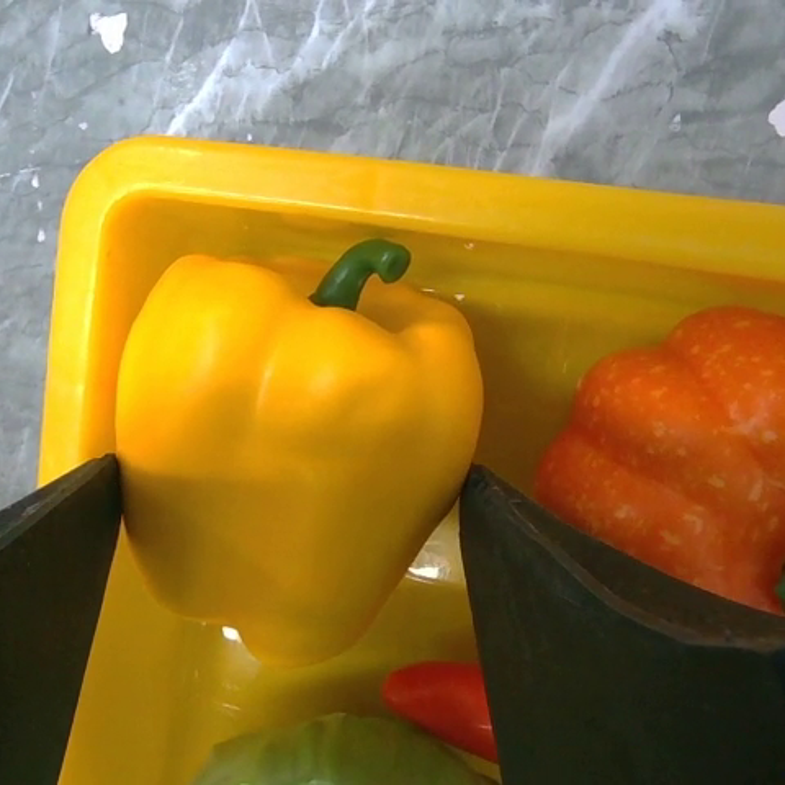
In camera coordinates, the yellow plastic tray has a depth of 11 centimetres.
A grasp on the yellow pepper requires a jaw opening of about 7 centimetres.
